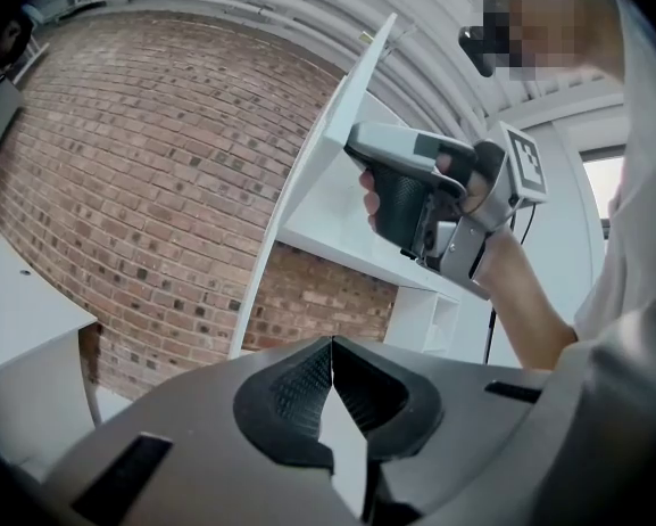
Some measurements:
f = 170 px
How much further from the lens than point (388,222) is point (192,191)? I need it in cm. No need to be exact. Use a full sentence. The depth offset of point (192,191) relative to point (388,222) is 36 centimeters.
For this image, determine the depth of point (350,215). I need it in cm. No need to be exact. Use a full sentence. From the viewpoint of this photo, point (350,215) is 70 centimeters away.
Which of point (245,261) or point (429,343) is the shorter distance from the camera? Use a full sentence. Between point (245,261) and point (429,343), the one that comes first in depth is point (245,261).
